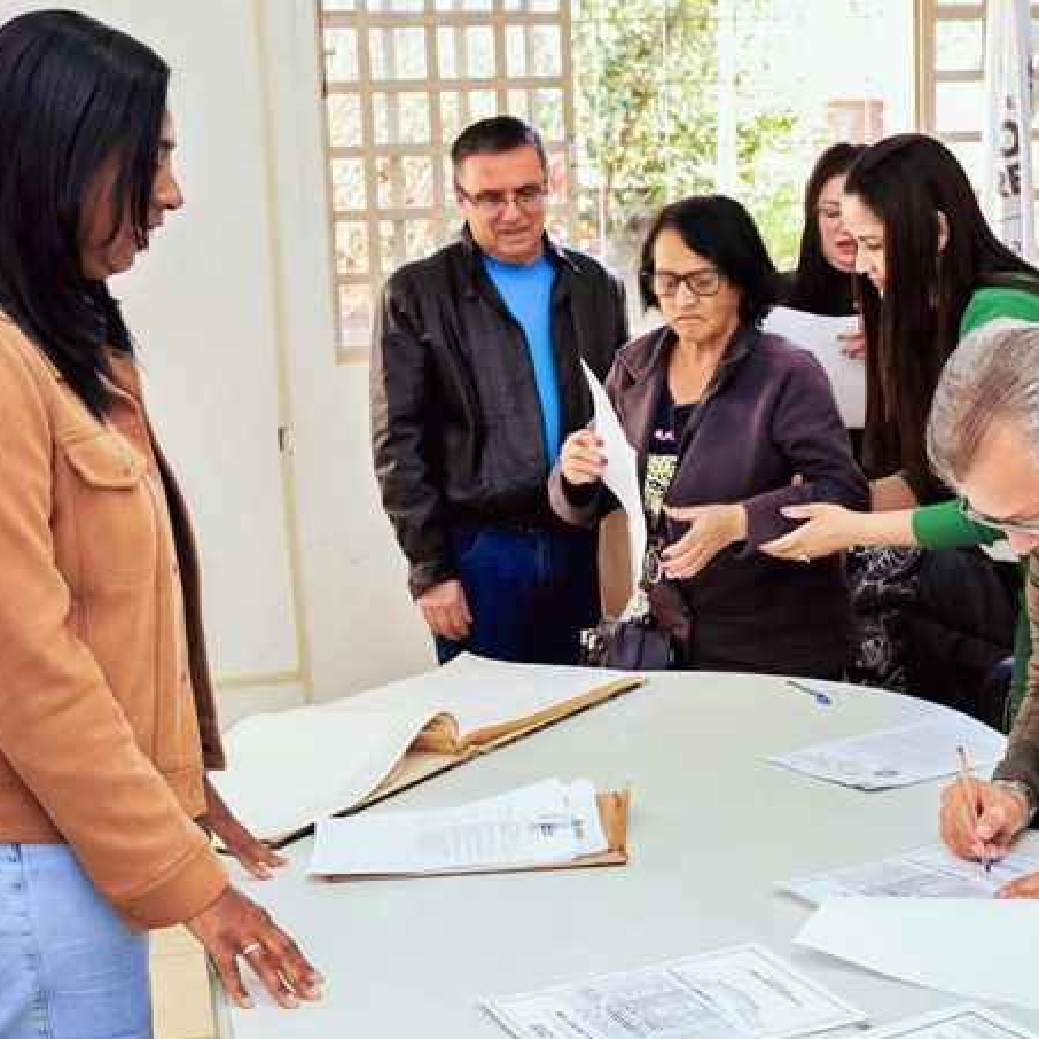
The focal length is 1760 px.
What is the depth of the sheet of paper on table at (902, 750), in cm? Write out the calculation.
Edges: (785, 768), (1002, 735)
Actual size ≈ 28.1 cm
Apparent size = √((1002 − 785)² + (768 − 735)²) = 219 px
Depth = focal length × actual size / apparent size = 1760 × 28.1 / 219 = 225.8 cm
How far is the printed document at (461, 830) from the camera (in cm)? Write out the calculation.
Edges: (312, 843), (601, 819)
Actual size ≈ 32.6 cm
Apparent size = √((601 − 312)² + (843 − 819)²) = 290 px
Depth = focal length × actual size / apparent size = 1760 × 32.6 / 290 = 197.8 cm
